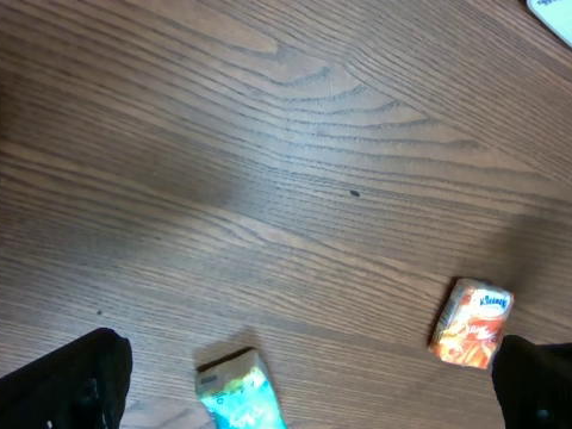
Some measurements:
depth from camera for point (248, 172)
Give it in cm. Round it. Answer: Around 28 cm.
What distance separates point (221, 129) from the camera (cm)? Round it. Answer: 27 cm from the camera.
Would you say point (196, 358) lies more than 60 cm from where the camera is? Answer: No
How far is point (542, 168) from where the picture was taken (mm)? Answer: Point (542, 168) sits about 338 mm away.
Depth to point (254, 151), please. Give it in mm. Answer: Looks like 275 mm.
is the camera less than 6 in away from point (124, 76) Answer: No
